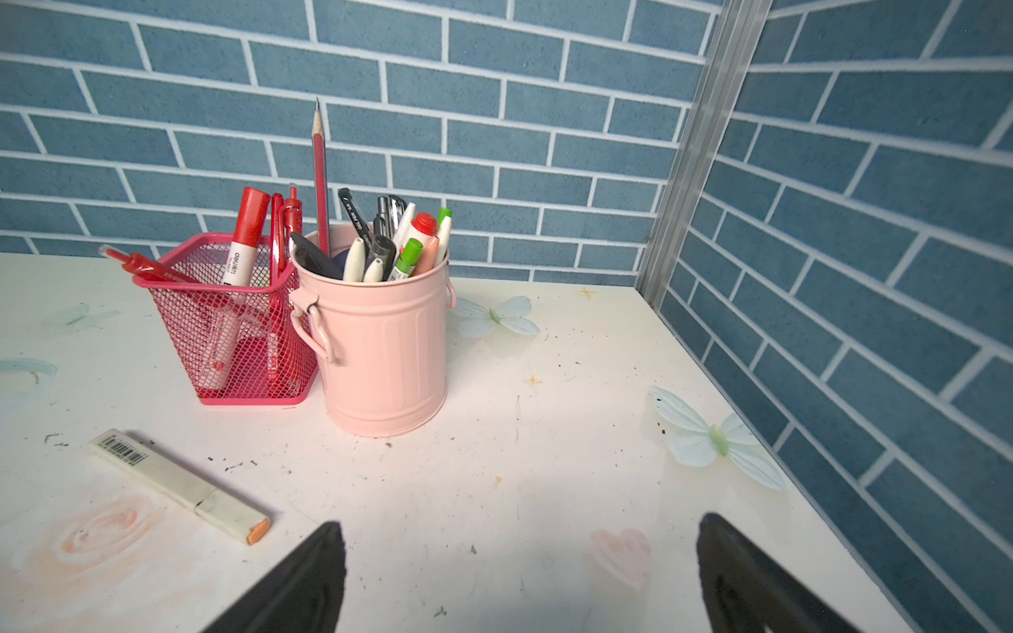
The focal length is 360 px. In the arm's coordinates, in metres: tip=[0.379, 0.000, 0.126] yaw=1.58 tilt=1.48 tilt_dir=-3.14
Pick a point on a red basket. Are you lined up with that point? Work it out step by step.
Red basket: pixel (231, 327)
Spot straight below the gripper: below the image
Offset right in the image ≈ -0.186 m
Offset up in the image ≈ 0.147 m
Image right, in the arm's axes = (cos(yaw), sin(yaw)) = (cos(1.58), sin(1.58)) = (-0.009, 1.000)
Image up, in the arm's axes = (-sin(yaw), cos(yaw)) = (-1.000, -0.009)
Move = offset right · image right + offset up · image up = -0.186 · (-0.009, 1.000) + 0.147 · (-1.000, -0.009) = (-0.145, -0.187) m
New position = tip + move = (0.379, 0.000) + (-0.145, -0.187) = (0.234, -0.187) m
Distance to move = √((-0.145)² + (-0.187)²) = 0.237 m
Lined up (within 0.02 m)? 0.237 ≥ 0.02, so no
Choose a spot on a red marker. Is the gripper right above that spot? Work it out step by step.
Red marker: pixel (245, 251)
Spot straight below the gripper: below the image
Offset right in the image ≈ -0.196 m
Offset up in the image ≈ 0.192 m
Image right, in the arm's axes = (cos(yaw), sin(yaw)) = (cos(1.58), sin(1.58)) = (-0.009, 1.000)
Image up, in the arm's axes = (-sin(yaw), cos(yaw)) = (-1.000, -0.009)
Move = offset right · image right + offset up · image up = -0.196 · (-0.009, 1.000) + 0.192 · (-1.000, -0.009) = (-0.190, -0.198) m
New position = tip + move = (0.379, 0.000) + (-0.190, -0.198) = (0.189, -0.198) m
Distance to move = √((-0.190)² + (-0.198)²) = 0.274 m
Lined up (within 0.02 m)? 0.274 ≥ 0.02, so no
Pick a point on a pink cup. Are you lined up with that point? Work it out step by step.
Pink cup: pixel (383, 355)
Spot straight below the gripper: below the image
Offset right in the image ≈ -0.078 m
Offset up in the image ≈ 0.127 m
Image right, in the arm's axes = (cos(yaw), sin(yaw)) = (cos(1.58), sin(1.58)) = (-0.009, 1.000)
Image up, in the arm's axes = (-sin(yaw), cos(yaw)) = (-1.000, -0.009)
Move = offset right · image right + offset up · image up = -0.078 · (-0.009, 1.000) + 0.127 · (-1.000, -0.009) = (-0.126, -0.079) m
New position = tip + move = (0.379, 0.000) + (-0.126, -0.079) = (0.253, -0.079) m
Distance to move = √((-0.126)² + (-0.079)²) = 0.149 m
Lined up (within 0.02 m)? 0.149 ≥ 0.02, so no
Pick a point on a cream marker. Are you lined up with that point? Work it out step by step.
Cream marker: pixel (175, 482)
Spot straight below the gripper: below the image
Offset right in the image ≈ -0.189 m
Offset up in the image ≈ 0.077 m
Image right, in the arm's axes = (cos(yaw), sin(yaw)) = (cos(1.58), sin(1.58)) = (-0.009, 1.000)
Image up, in the arm's axes = (-sin(yaw), cos(yaw)) = (-1.000, -0.009)
Move = offset right · image right + offset up · image up = -0.189 · (-0.009, 1.000) + 0.077 · (-1.000, -0.009) = (-0.075, -0.190) m
New position = tip + move = (0.379, 0.000) + (-0.075, -0.190) = (0.304, -0.190) m
Distance to move = √((-0.075)² + (-0.190)²) = 0.204 m
Lined up (within 0.02 m)? 0.204 ≥ 0.02, so no
